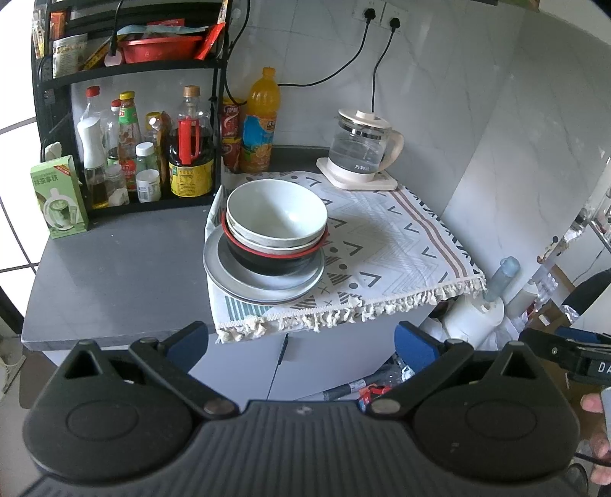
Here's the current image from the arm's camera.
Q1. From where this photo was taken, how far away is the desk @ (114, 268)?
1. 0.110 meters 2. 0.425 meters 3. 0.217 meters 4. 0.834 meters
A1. 2

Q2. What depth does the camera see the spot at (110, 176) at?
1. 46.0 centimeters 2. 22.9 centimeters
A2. 1

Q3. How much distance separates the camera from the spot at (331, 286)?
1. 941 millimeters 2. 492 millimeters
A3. 2

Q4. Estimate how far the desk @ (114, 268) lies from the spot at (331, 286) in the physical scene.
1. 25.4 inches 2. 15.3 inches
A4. 2

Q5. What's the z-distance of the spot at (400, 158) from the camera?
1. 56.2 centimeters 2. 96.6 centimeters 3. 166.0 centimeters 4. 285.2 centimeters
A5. 2

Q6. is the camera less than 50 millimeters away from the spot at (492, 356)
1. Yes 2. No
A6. 2

